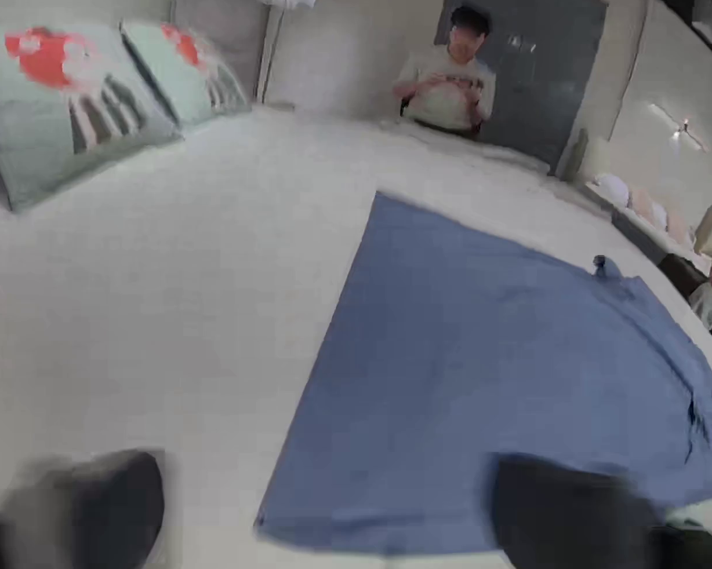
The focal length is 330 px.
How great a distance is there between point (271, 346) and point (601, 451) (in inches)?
11.65

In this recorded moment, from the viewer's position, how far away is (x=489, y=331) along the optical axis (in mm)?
309

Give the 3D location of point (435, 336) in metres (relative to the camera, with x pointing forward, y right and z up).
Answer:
(0.287, 0.071, -0.046)

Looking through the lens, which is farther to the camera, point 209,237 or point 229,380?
point 209,237

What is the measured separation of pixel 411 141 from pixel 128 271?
102.3 centimetres

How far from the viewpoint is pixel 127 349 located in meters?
0.200

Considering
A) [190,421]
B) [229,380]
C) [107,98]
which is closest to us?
[190,421]

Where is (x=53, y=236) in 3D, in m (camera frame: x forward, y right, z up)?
(0.274, -0.350, 0.063)

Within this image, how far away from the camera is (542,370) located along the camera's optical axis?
28.0cm

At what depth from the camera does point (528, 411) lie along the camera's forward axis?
9.35 inches

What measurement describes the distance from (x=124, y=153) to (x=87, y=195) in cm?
16.0

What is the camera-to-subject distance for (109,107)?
41.5 cm

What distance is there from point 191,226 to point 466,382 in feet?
1.078

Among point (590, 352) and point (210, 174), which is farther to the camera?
point (210, 174)

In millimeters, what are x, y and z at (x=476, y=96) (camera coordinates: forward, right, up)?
(1396, 599, 925)

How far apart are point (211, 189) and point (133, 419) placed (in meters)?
0.353

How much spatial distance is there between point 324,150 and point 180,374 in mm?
628

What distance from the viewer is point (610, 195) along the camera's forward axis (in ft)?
7.264

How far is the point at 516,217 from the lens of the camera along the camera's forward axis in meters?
0.650

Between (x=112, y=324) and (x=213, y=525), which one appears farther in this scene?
(x=112, y=324)

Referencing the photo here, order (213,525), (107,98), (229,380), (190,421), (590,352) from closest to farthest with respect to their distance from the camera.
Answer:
(213,525) → (190,421) → (229,380) → (590,352) → (107,98)

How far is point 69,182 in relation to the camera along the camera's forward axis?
0.365m

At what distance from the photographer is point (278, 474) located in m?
0.163
